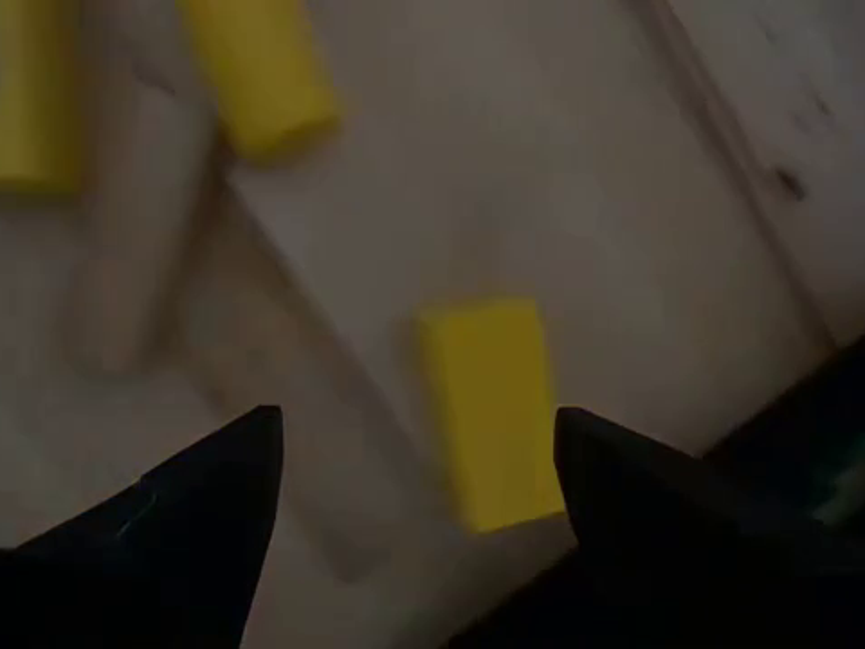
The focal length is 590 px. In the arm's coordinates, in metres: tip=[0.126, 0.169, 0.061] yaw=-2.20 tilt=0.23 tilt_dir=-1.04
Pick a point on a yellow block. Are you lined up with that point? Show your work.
Yellow block: pixel (489, 410)
Where the gripper would land: (379, 352)
Gap right in the picture ≈ 0.025 m
Gap up in the picture ≈ -0.009 m
Picture right, in the arm's axes = (cos(yaw), sin(yaw)) = (cos(-2.20), sin(-2.20)) = (-0.589, -0.808)
Picture up, in the arm's axes = (-sin(yaw), cos(yaw)) = (0.808, -0.589)
Move = gap right × picture right + gap up × picture up = 0.025 × (-0.589, -0.808) + (-0.009) × (0.808, -0.589) = (-0.022, -0.015) m
Target = tip + move = (0.126, 0.169) + (-0.022, -0.015) = (0.104, 0.154) m
Length of the move = √((-0.022)² + (-0.015)²) = 0.027 m
Lined up (within 0.02 m)? 0.027 ≥ 0.02, so no
